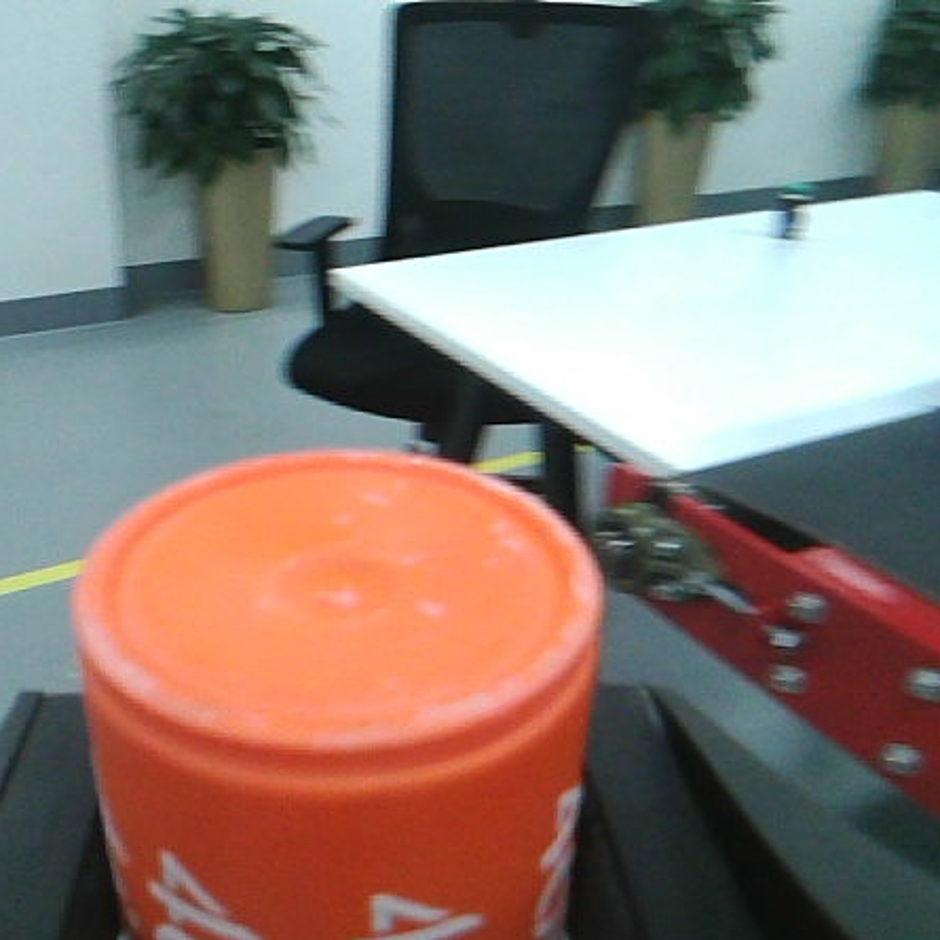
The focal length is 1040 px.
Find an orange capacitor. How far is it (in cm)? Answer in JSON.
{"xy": [334, 613], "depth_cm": 10.1}
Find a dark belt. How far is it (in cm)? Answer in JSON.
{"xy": [900, 497], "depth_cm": 76.2}
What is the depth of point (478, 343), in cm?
114.9
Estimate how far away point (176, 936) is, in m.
0.10
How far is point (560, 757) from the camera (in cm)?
10.7
